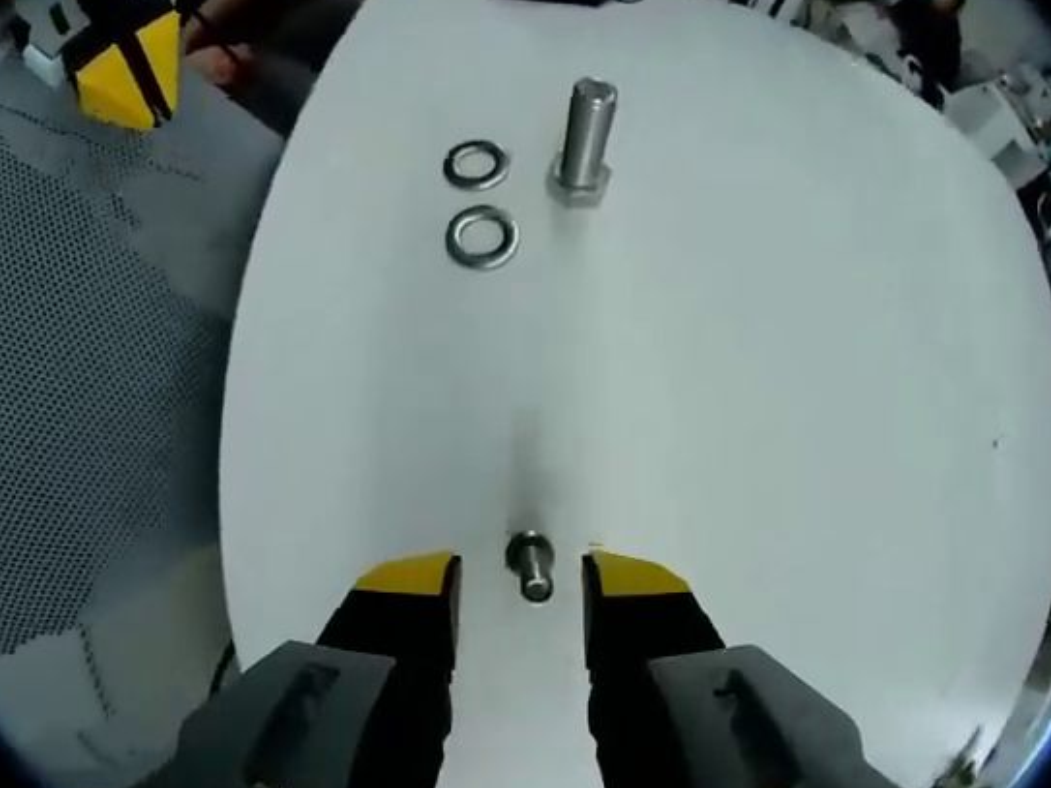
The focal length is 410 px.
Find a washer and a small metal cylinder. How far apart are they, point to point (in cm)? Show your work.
Washer: pixel (477, 260), depth: about 19.4 cm
Small metal cylinder: pixel (593, 99), depth: about 13.5 cm
Offset across the image: about 7.4 cm
Depth offset = 19.4 - 13.5 = 5.9 cm
Total distance = sqrt(offset across the image^2 + depth offset^2) = sqrt(7.4^2 + 5.9^2) = 9.5 cm
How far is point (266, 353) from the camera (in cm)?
19.0
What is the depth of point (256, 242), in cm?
20.4
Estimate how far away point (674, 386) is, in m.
0.182
